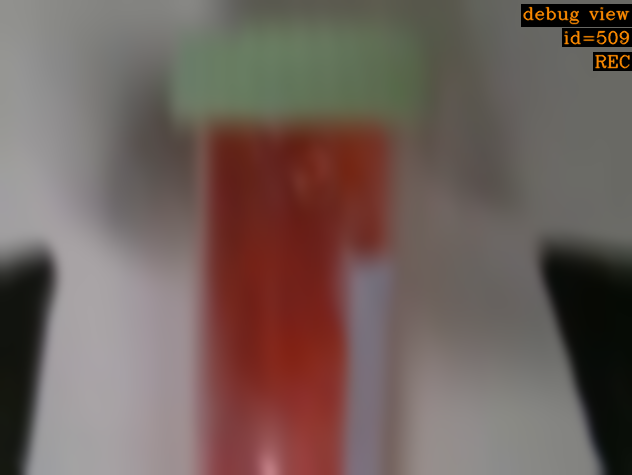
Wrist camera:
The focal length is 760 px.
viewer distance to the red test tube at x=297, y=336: 9.9 cm.
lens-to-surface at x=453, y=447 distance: 11.8 cm.
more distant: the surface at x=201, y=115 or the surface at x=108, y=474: The surface at x=108, y=474.
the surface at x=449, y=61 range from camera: 11.8 cm.
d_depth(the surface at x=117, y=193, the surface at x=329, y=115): 2.1 cm.
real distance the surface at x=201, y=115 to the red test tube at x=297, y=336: 3.2 cm.
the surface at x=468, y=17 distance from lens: 11.8 cm.
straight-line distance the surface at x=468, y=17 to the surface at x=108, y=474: 9.3 cm.
